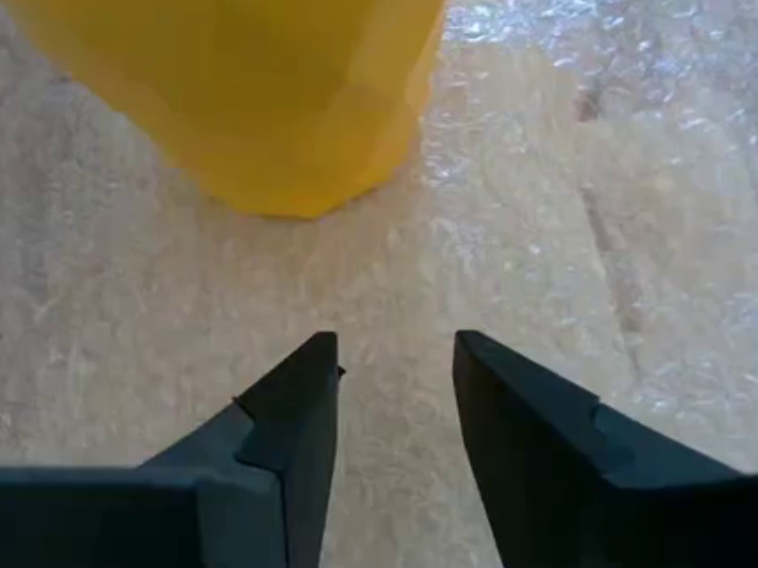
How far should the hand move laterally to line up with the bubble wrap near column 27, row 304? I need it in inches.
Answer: 3.9 to the left
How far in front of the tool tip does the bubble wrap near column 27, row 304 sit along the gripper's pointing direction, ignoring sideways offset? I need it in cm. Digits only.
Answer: 5.3
